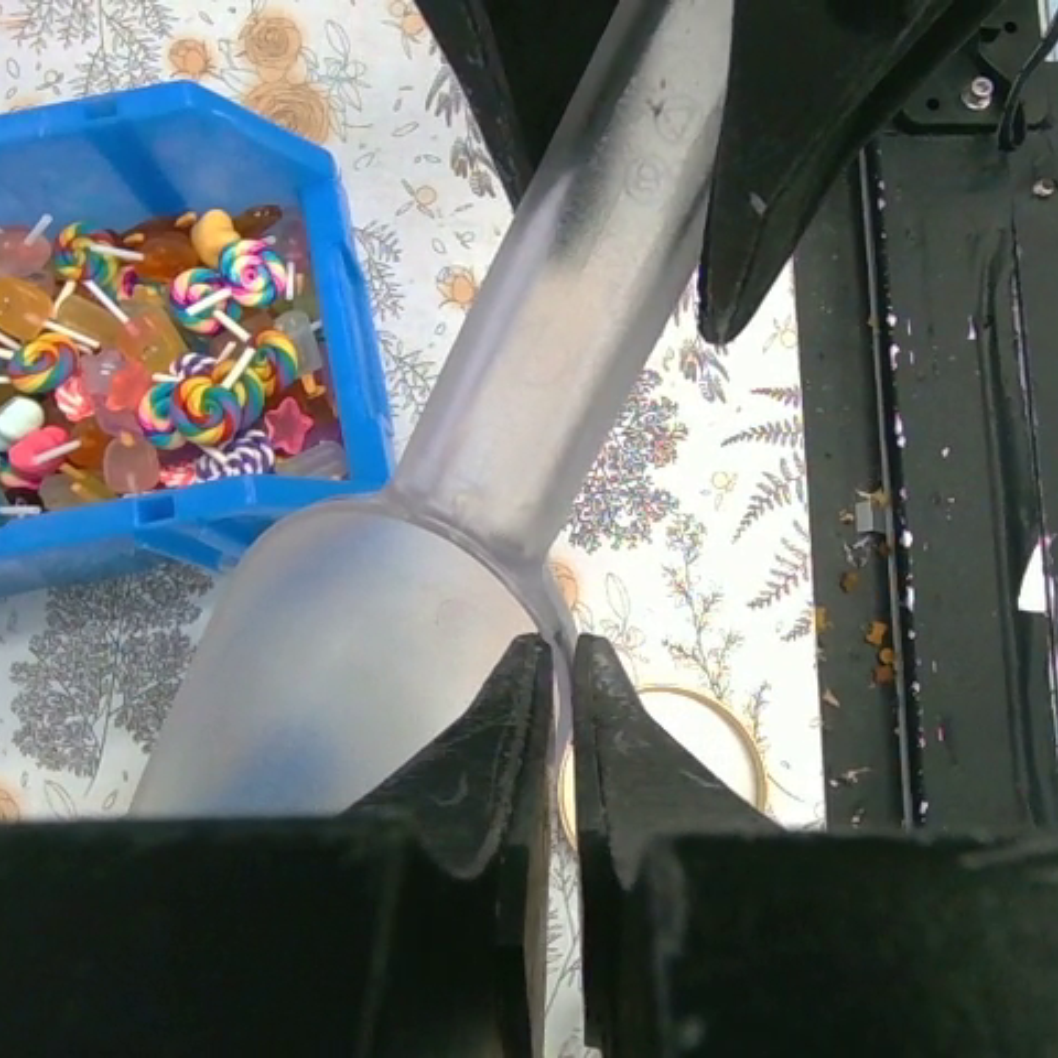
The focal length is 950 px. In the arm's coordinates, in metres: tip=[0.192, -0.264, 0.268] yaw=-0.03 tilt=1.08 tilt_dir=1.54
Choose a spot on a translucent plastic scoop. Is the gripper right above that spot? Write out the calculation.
Translucent plastic scoop: pixel (384, 594)
Going straight down, the gripper lands at: (571, 708)
Error right in the image ≈ -0.025 m
Error up in the image ≈ 0.007 m
Image right, in the arm's axes = (cos(yaw), sin(yaw)) = (cos(-0.03), sin(-0.03)) = (1.000, -0.030)
Image up, in the arm's axes = (-sin(yaw), cos(yaw)) = (0.030, 1.000)
Move = error right × image right + error up × image up = -0.025 × (1.000, -0.030) + 0.007 × (0.030, 1.000) = (-0.025, 0.008) m
Target = tip + move = (0.192, -0.264) + (-0.025, 0.008) = (0.167, -0.256) m
Distance to move = √((-0.025)² + 0.008²) = 0.026 m
Lined up (within 0.02 m)? 0.026 ≥ 0.02, so no
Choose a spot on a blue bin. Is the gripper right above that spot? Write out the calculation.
Blue bin: pixel (111, 159)
Going straight down, the gripper lands at: (571, 708)
Error right in the image ≈ -0.165 m
Error up in the image ≈ 0.190 m
Image right, in the arm's axes = (cos(yaw), sin(yaw)) = (cos(-0.03), sin(-0.03)) = (1.000, -0.030)
Image up, in the arm's axes = (-sin(yaw), cos(yaw)) = (0.030, 1.000)
Move = error right × image right + error up × image up = -0.165 × (1.000, -0.030) + 0.190 × (0.030, 1.000) = (-0.159, 0.195) m
Target = tip + move = (0.192, -0.264) + (-0.159, 0.195) = (0.033, -0.069) m
Distance to move = √((-0.159)² + 0.195²) = 0.252 m
Lined up (within 0.02 m)? 0.252 ≥ 0.02, so no
